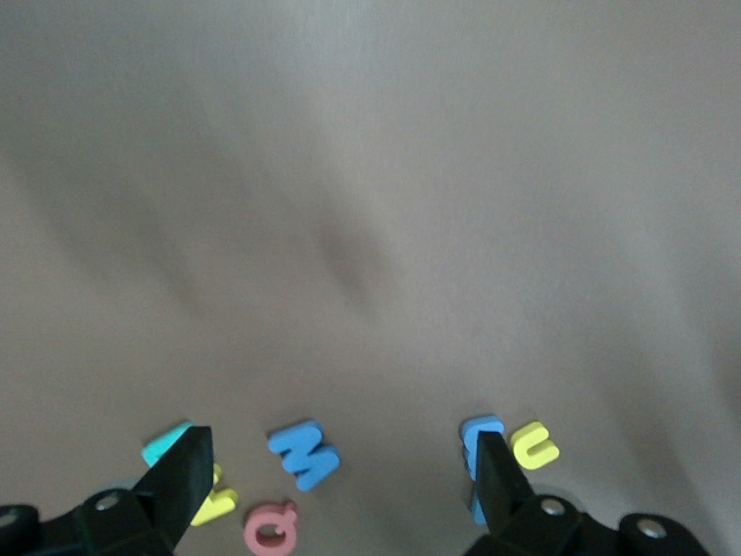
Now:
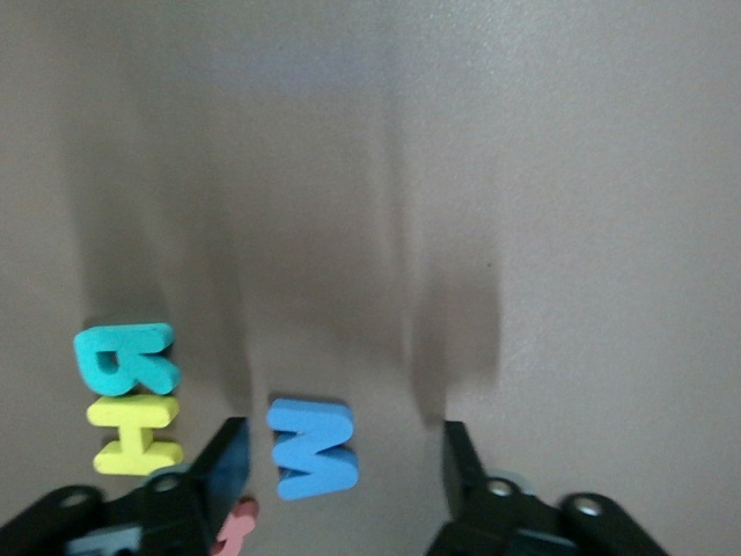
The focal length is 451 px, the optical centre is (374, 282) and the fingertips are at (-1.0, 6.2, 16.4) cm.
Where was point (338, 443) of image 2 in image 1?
[318, 442]
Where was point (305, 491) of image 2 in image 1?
[313, 481]
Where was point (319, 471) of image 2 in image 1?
[315, 465]
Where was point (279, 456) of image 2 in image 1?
[287, 466]
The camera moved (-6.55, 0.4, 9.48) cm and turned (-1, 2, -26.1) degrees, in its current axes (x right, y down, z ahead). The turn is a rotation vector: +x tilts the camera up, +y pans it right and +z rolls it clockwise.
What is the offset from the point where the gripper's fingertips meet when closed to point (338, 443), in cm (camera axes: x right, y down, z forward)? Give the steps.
In image 1: (318, 442)
Lens distortion: small
Corrected for the turn = (318, 442) rotated by (1, -2, 26.1) degrees = (240, 390)
Parallax in x = 240 - 338 = -98 px
Pixels from centre = 240 - 374 = -134 px
Depth = (focal length * move right - pixels from centre * move ahead) / parallax = (451 * (-6.55) - (-134) * 9.48) / (-98) = (-2954.05 - (-1270.32)) / (-98) = -1683.73 / (-98) = 17.2 cm
Right of the camera = (x - centre x) * depth / focal length = (338 - 374) * 17.2 / 451 = -1.4 cm
Down from the camera = (y - centre y) * depth / focal length = (443 - 282) * 17.2 / 451 = 6.1 cm
Offset = (right, down, depth) - fingertips = (-1.4, 6.1, 17.2) - (-1.0, 6.2, 16.4) = (-0.4, -0.1, 0.8) cm
Between the fingers? maybe
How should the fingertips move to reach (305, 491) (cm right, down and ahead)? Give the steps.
In image 1: (313, 481)
Lens distortion: small
Corrected for the turn = (313, 481) rotated by (1, -2, 26.1) degrees = (218, 423)
Parallax in x = 218 - 305 = -87 px
Pixels from centre = 218 - 374 = -156 px
Depth = (focal length * move right - pixels from centre * move ahead) / parallax = (451 * (-6.55) - (-156) * 9.48) / (-87) = (-2954.05 - (-1478.88)) / (-87) = -1475.17 / (-87) = 17.0 cm
Right of the camera = (x - centre x) * depth / focal length = (305 - 374) * 17.0 / 451 = -2.6 cm
Down from the camera = (y - centre y) * depth / focal length = (491 - 282) * 17.0 / 451 = 7.9 cm
Offset = (right, down, depth) - fingertips = (-2.6, 7.9, 17.0) - (-1.0, 6.2, 16.4) = (-1.6, 1.7, 0.6) cm
Between the fingers? maybe
